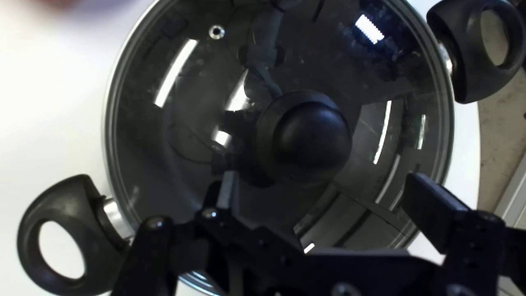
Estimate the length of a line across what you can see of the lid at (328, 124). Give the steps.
Real size ≈ 24.5 cm
Endpoints: (106, 124), (452, 124)
Size in pixels = 452 - 106 = 346 px
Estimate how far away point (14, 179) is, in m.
0.29
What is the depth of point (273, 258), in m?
0.09
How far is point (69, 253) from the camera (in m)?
0.31
